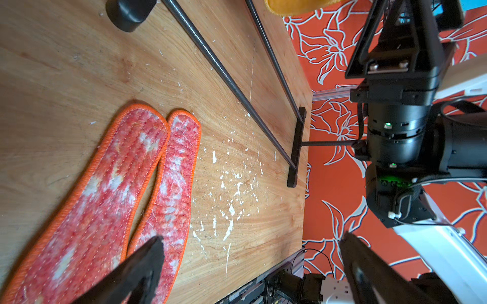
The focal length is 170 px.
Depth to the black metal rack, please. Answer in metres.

Approx. 0.620 meters.

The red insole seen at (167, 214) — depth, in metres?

Approx. 0.218 meters.

